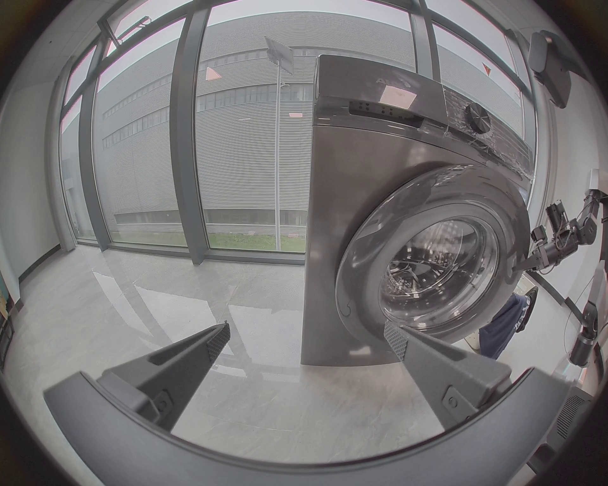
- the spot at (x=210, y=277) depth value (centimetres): 97
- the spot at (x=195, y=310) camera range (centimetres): 72
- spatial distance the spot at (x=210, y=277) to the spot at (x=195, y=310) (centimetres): 28
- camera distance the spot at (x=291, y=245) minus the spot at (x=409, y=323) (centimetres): 80
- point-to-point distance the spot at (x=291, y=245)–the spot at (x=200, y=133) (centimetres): 98
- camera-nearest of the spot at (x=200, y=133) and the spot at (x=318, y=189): spot at (x=318, y=189)
